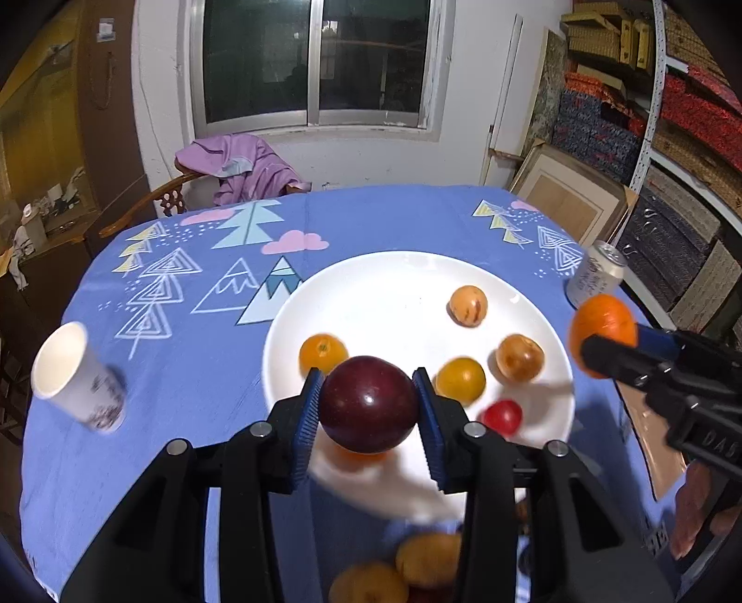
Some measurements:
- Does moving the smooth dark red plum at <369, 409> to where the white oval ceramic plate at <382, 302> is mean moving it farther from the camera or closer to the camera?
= farther
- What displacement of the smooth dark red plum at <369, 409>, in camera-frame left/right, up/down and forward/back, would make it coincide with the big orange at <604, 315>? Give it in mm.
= 121 right / 31 up / 16 forward
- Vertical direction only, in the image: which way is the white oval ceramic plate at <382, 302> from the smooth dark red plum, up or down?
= up
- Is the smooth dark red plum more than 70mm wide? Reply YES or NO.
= NO
